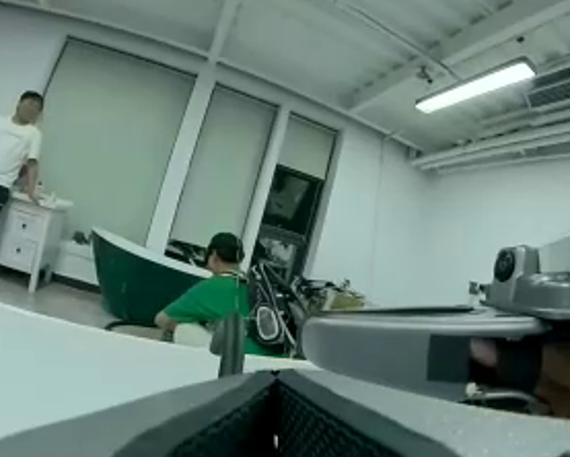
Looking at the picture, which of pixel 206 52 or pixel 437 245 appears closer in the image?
pixel 206 52

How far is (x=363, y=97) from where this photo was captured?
128.66 inches

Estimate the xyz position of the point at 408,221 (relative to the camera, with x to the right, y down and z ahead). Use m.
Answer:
(1.707, -0.094, 4.164)

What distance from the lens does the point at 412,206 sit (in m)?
4.185

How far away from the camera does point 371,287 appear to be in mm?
3977

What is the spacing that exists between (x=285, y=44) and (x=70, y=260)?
120.12 inches

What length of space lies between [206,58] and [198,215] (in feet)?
5.830

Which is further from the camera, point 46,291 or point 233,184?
point 233,184

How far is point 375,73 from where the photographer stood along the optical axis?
2.936 meters

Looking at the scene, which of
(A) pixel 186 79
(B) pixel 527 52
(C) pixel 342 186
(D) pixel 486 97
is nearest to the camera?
(B) pixel 527 52

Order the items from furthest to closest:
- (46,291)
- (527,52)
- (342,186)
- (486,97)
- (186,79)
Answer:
(342,186), (186,79), (486,97), (46,291), (527,52)

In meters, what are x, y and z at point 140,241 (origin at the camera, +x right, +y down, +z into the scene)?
(-1.529, 0.150, 3.109)

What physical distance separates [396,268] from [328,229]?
1.187 m

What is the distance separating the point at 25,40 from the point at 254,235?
3434 millimetres

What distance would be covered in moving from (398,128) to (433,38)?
1581 mm

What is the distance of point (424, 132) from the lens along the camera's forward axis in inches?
151.39

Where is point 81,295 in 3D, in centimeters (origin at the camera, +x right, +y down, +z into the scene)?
(-192.3, 65.1, 258.7)

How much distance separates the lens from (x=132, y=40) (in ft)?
9.425

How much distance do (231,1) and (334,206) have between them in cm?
247.4

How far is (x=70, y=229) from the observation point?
281.5 centimetres

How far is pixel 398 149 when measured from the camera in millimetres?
4067

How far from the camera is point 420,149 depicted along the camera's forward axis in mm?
3946
